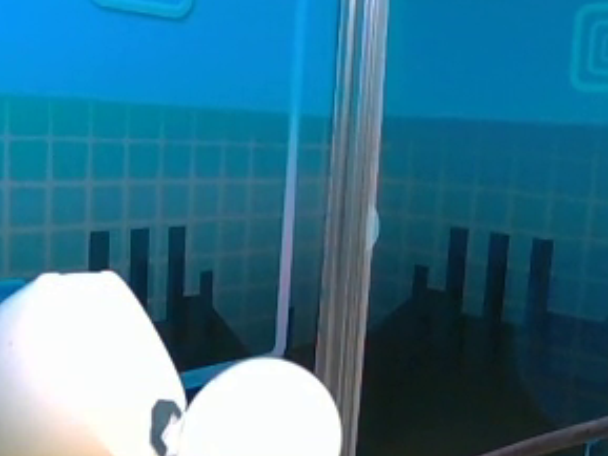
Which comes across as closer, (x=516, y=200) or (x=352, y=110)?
(x=516, y=200)

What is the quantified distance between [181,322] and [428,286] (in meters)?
0.261

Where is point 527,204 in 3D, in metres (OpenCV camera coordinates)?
(0.206, -0.021, 0.782)

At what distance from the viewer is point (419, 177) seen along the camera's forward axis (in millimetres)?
853

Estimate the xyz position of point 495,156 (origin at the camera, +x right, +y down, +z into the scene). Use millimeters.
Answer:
(181, -68, 799)

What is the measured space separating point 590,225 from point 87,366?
0.730m

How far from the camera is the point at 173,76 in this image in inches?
28.05

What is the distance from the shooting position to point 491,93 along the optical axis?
0.799 metres

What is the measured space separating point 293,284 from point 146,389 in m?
0.797

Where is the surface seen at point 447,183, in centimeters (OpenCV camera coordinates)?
(14.1, -4.4, 83.3)

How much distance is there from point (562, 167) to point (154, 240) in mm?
372

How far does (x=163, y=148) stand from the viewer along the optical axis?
0.713 m

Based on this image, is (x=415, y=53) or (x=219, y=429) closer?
(x=219, y=429)

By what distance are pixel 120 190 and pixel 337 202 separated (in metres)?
0.280

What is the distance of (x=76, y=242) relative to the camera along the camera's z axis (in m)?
0.653

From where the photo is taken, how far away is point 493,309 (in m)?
0.808

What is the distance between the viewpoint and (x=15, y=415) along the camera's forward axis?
0.214ft

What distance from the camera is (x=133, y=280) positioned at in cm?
70.4

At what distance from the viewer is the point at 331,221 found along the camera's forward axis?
2.925ft

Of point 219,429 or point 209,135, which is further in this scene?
point 209,135

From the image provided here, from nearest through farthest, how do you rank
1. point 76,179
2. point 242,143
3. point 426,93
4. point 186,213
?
point 76,179 < point 186,213 < point 242,143 < point 426,93

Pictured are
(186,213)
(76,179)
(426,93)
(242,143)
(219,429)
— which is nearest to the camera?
(219,429)

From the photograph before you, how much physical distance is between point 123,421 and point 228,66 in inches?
28.11
